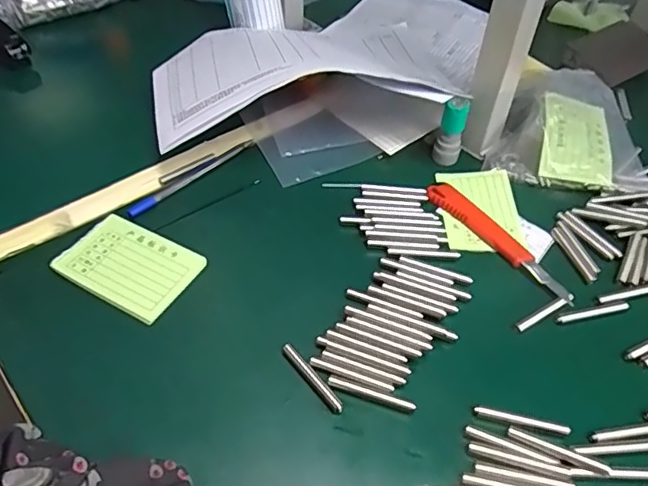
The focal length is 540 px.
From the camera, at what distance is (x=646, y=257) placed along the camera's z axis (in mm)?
449

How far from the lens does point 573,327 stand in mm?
402

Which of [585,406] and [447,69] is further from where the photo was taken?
[447,69]

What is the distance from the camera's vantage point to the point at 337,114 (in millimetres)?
572

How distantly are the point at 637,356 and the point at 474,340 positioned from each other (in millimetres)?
115

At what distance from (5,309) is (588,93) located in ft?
1.963

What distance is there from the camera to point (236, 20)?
63.5 centimetres

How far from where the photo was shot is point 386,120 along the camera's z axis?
547 millimetres

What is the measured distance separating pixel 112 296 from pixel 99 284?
1.6cm

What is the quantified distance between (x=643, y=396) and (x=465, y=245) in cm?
16.5

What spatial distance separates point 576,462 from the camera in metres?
0.329

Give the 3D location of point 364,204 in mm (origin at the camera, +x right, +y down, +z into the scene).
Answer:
(35, -34, 481)

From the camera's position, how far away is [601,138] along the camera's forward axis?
1.713 ft

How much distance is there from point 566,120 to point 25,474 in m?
0.509

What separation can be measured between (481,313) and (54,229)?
0.351 m

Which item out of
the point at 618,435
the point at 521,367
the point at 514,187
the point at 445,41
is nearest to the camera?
the point at 618,435

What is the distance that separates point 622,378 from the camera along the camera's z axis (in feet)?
1.228

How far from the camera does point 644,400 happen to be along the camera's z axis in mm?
363

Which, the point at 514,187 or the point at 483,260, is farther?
the point at 514,187

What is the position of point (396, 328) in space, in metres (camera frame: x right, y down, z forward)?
(0.051, 0.060, 0.386)

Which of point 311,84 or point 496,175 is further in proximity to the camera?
point 311,84

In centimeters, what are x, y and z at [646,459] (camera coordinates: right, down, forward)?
(19.7, 13.3, 33.4)

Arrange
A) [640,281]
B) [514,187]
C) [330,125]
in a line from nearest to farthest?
[640,281]
[514,187]
[330,125]
